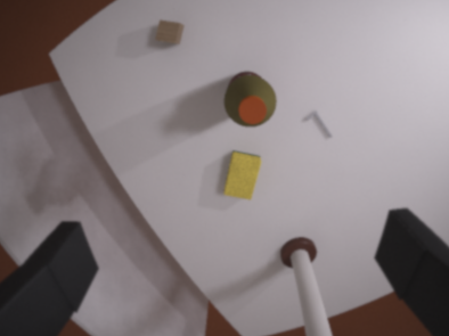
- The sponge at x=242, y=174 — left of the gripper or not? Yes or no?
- no
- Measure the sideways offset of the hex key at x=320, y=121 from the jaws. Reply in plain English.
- The side-to-side move that centers the gripper on the hex key at x=320, y=121 is 17.1cm to the right.
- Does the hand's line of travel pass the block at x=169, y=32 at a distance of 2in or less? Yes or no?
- no
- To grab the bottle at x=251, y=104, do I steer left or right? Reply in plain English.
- With the gripper as reference, the bottle at x=251, y=104 sits to the right.
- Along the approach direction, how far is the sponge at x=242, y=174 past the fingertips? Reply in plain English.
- Depth-wise, along the approach, the sponge at x=242, y=174 lies in front of the fingers by 38.4cm.
